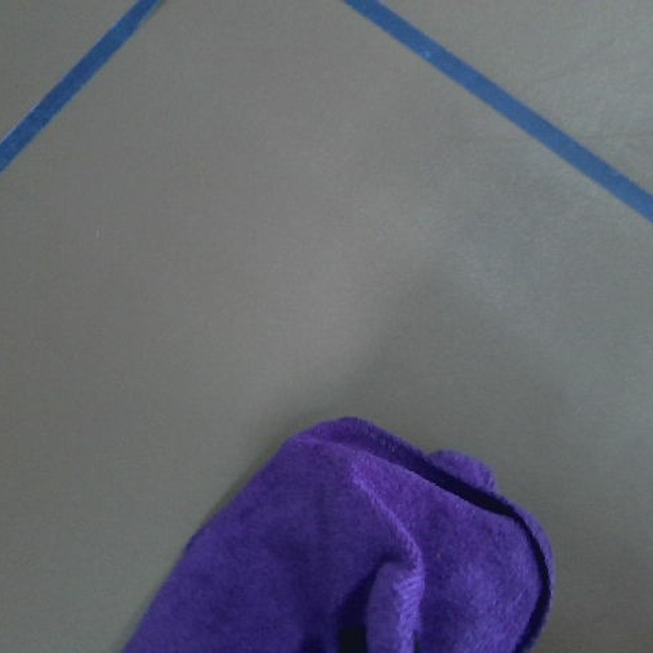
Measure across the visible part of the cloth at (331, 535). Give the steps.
Actual size ≈ 13.1 cm
Endpoints: (196, 535), (543, 535)
Size in the image = 543 - 196 = 347 px
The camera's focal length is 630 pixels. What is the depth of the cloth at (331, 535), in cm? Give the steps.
Depth = focal length · actual size / size in the image = 630 · 13.1 / 347 = 23.8 cm
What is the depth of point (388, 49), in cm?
28.1
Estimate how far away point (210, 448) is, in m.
0.250
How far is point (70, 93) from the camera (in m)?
0.275
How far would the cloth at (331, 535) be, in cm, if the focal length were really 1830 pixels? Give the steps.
Depth = focal length · actual size / size in the image = 1830 · 13.1 / 347 = 69.1 cm
